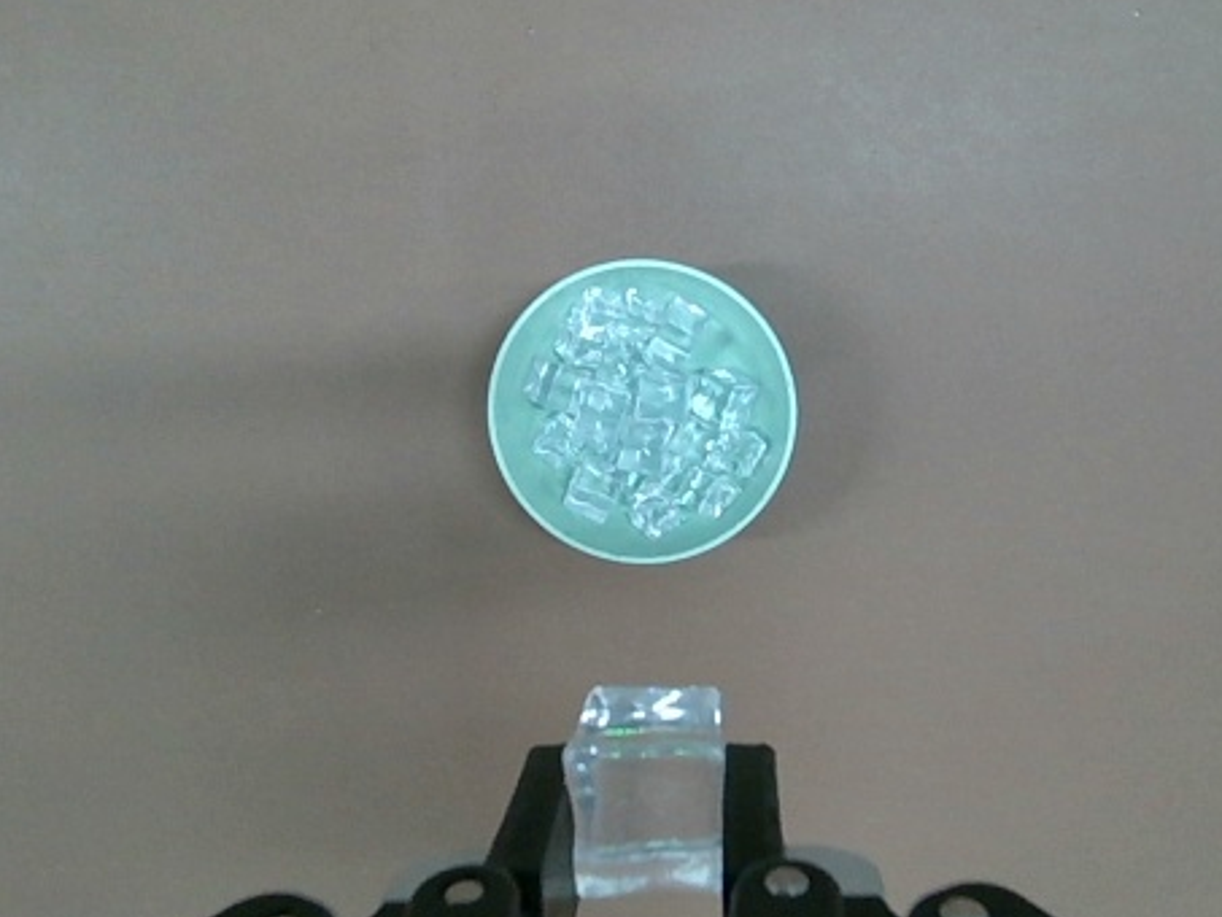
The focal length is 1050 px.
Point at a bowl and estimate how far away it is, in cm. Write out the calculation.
Position in the image: (740, 343)
Edge pixels: (489, 411), (797, 411)
Span in the image = 797 − 489 = 308 px
Actual span ≈ 13.5 cm
Distance = focal length × actual span / span in the image = 1050 × 13.5 / 308 = 46.0 cm
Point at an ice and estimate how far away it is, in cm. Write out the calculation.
Position in the image: (643, 756)
Edge pixels: (570, 791), (721, 791)
Span in the image = 721 − 570 = 151 px
Actual span ≈ 2.1 cm
Distance = focal length × actual span / span in the image = 1050 × 2.1 / 151 = 14.6 cm
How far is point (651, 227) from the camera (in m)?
0.490
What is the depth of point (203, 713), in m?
0.538
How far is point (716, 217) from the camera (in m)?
0.489
